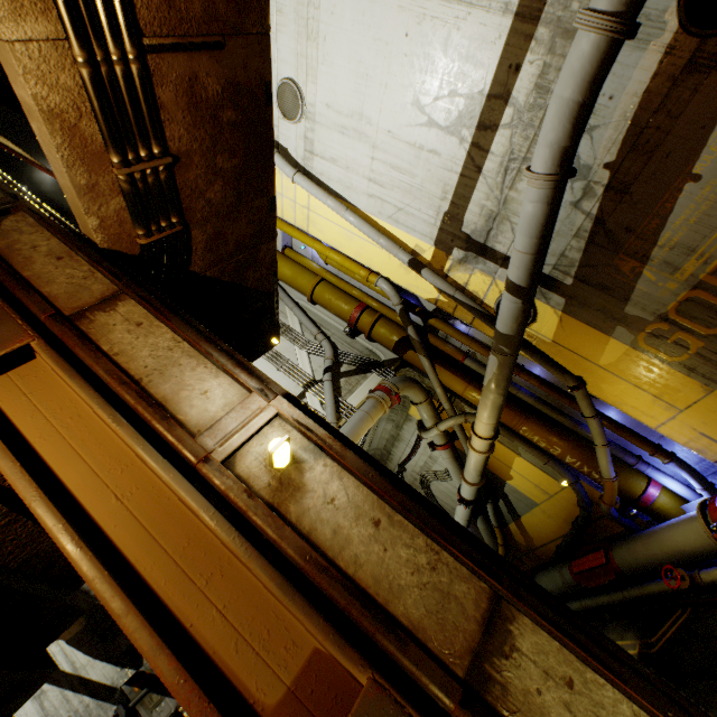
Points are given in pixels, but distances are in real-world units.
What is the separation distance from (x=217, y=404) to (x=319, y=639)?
1.28 m

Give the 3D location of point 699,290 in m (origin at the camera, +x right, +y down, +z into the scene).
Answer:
(5.10, -1.01, 5.36)

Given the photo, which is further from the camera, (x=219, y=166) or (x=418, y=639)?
(x=219, y=166)

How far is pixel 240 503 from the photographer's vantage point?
1.73m

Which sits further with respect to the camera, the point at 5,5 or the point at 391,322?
the point at 391,322

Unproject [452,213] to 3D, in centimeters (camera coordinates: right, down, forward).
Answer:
(183, -283, 700)

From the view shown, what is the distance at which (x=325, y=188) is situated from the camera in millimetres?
8539

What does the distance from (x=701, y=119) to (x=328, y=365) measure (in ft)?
25.2

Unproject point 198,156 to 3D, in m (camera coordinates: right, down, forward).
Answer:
(-1.44, -1.82, 3.23)

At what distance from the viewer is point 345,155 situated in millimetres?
7711

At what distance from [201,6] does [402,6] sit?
4.59m

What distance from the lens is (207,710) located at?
4.11ft

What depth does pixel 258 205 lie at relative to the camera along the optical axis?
4098 mm

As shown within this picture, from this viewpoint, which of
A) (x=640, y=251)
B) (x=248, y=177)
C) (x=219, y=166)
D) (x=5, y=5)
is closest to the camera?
(x=5, y=5)

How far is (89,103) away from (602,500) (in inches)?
402

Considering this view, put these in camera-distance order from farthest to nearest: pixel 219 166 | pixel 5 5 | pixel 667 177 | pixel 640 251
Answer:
pixel 640 251, pixel 667 177, pixel 219 166, pixel 5 5

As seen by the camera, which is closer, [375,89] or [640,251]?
[640,251]

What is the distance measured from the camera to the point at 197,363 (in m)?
2.29

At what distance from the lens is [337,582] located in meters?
1.57

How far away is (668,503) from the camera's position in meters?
7.59

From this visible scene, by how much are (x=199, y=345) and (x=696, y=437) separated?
8515 millimetres

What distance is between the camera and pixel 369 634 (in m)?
1.49

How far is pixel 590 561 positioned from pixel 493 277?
7158 mm
